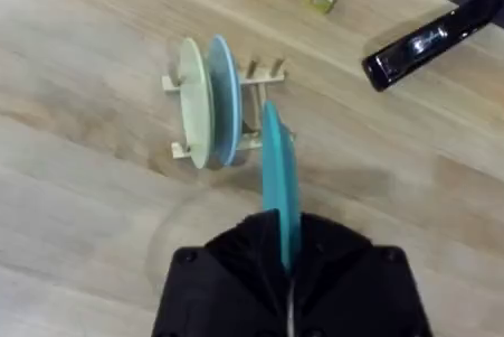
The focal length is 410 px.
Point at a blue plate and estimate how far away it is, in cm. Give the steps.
Position in the image: (221, 64)
Edges: (221, 36), (230, 163)
Span in the image = sqrt((230 - 221)^2 + (163 - 36)^2) = 127 px
Actual span: about 10.7 cm
Depth = focal length * actual span / span in the image = 410 * 10.7 / 127 = 34.5 cm
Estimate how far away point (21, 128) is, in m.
0.399
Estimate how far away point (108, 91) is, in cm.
41.6
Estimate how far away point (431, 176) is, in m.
0.491
